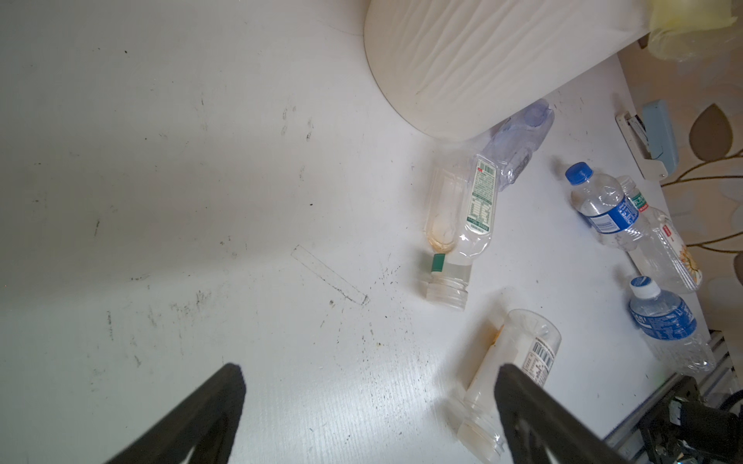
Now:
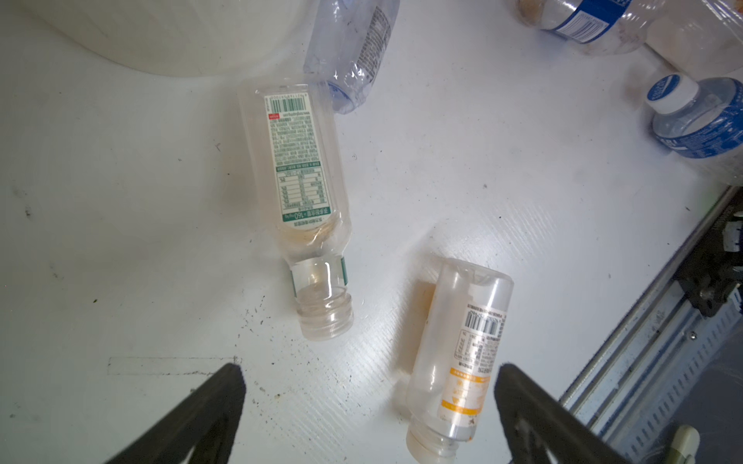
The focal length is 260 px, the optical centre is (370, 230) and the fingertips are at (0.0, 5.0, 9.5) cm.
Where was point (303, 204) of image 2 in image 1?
[478, 218]
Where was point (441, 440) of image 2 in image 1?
[496, 436]
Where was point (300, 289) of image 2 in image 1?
[447, 263]
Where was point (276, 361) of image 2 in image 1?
[388, 317]
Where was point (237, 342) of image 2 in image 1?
[372, 286]
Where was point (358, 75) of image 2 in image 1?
[510, 176]
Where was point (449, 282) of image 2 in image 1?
[520, 321]
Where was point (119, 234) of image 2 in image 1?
[344, 177]
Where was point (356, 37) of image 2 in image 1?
[515, 157]
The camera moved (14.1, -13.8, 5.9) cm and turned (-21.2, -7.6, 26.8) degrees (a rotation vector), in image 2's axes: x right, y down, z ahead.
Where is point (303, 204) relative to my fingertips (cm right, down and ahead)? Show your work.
Same point in image 1: (478, 218)
Lens distortion: small
Corrected for the turn = (478, 218) rotated by (21.2, 7.6, -26.8) degrees = (492, 44)
Parallax in x = 492 − 303 = 189 px
Pixels from centre = 492 − 370 = 122 px
Depth = (focal length × move right − pixels from centre × move ahead) / parallax = (260 × 14.1 − 122 × 5.9) / 189 = (3666 − 719.8) / 189 = 2946.2 / 189 = 15.6 cm
Right of the camera = (x − centre x) × depth / focal length = (303 − 370) × 15.6 / 260 = -4.0 cm
Down from the camera = (y − centre y) × depth / focal length = (204 − 230) × 15.6 / 260 = -1.6 cm
From the fingertips = (right, down, depth) − fingertips = (-4.0, -1.6, 15.6) − (0.0, 5.0, 9.5) = (-4.0, -6.6, 6.1) cm
If I closed now, would that point be between the fingertips? no
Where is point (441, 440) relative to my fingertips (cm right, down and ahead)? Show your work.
Same point in image 1: (496, 436)
Lens distortion: small
Corrected for the turn = (496, 436) rotated by (21.2, 7.6, -26.8) degrees = (572, 249)
Parallax in y = 249 − 440 = -191 px
Pixels from centre = 249 − 230 = 19 px
Depth = (focal length × move down − pixels from centre × move ahead) / parallax = (260 × (-13.8) − 19 × 5.9) / (-191) = (-3588 − 112.1) / (-191) = -3700.1 / (-191) = 19.4 cm
Right of the camera ≈ 5.3 cm
Down from the camera ≈ 14.7 cm
From the fingertips = (right, down, depth) − fingertips = (5.3, 14.7, 19.4) − (0.0, 5.0, 9.5) = (5.3, 9.7, 9.9) cm
If I closed now, would that point be between the fingertips? no
